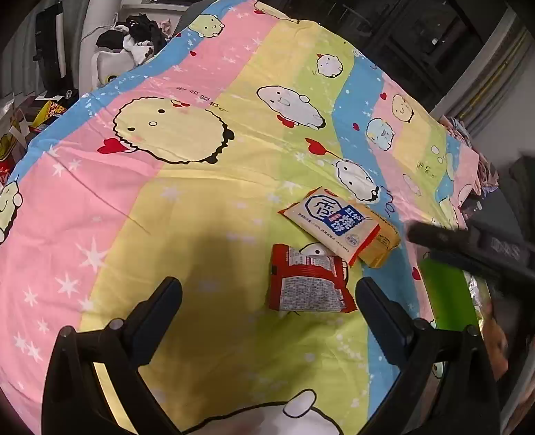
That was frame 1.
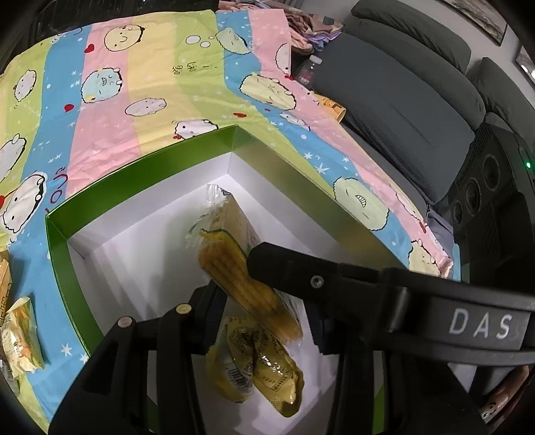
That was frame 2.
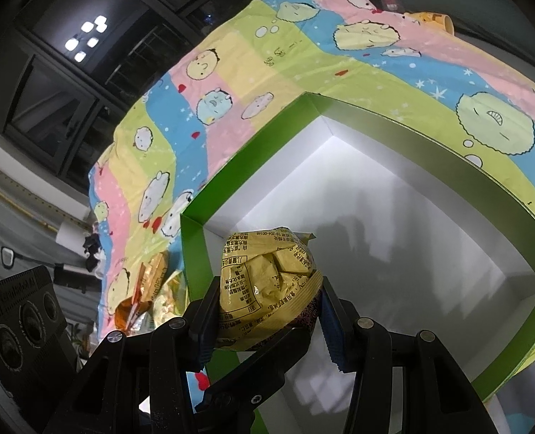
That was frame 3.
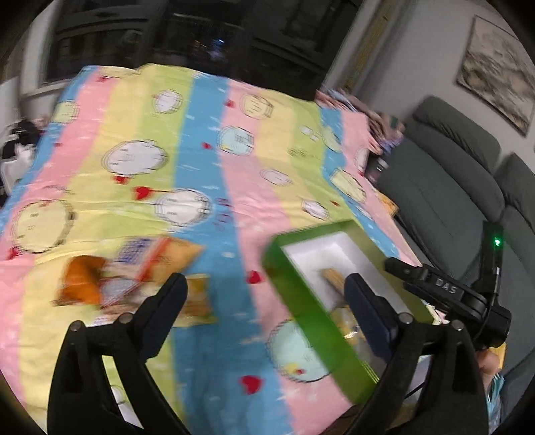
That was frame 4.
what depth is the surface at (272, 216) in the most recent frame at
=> 42.3cm.
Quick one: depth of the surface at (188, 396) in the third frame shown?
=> Somewhere near 4.6cm.
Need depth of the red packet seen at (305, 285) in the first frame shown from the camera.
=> Around 16.3cm.
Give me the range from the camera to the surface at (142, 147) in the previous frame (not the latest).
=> The depth is 58.2cm.
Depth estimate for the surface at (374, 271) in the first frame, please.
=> It's 23.1cm away.
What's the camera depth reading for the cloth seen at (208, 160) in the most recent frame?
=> Looks like 50.2cm.
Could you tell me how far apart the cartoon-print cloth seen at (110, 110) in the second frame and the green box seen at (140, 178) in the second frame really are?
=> That's roughly 28.2cm.
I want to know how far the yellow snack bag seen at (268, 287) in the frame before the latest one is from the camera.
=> 9.4cm.
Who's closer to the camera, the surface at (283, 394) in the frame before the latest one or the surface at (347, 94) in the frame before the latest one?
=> The surface at (283, 394) in the frame before the latest one is in front.
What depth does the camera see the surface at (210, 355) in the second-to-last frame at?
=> It's about 7.9cm away.
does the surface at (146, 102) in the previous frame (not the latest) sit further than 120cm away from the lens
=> no
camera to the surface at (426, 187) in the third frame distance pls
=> 13.8cm or so.
